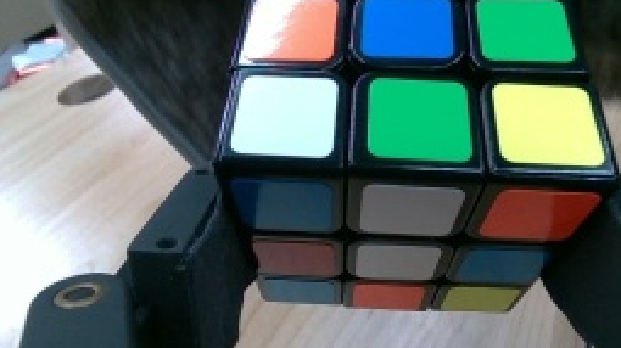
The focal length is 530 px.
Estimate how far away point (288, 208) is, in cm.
8.6
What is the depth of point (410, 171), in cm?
7.9
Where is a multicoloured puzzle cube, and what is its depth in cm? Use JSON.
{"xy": [417, 161], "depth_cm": 7.9}
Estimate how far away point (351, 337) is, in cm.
20.5
